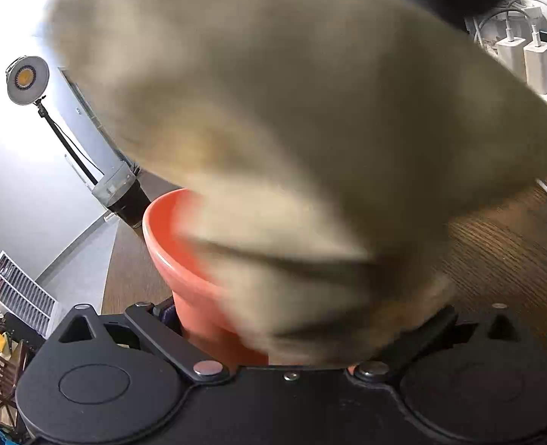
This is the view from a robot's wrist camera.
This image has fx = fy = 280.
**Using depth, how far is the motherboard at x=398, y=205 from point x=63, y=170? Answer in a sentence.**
I can't tell, because I don't see any motherboard.

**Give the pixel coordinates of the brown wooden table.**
x=512, y=256

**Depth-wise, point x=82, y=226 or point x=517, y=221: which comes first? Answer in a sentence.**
Comparing point x=82, y=226 with point x=517, y=221, the nearer to the camera is point x=517, y=221.

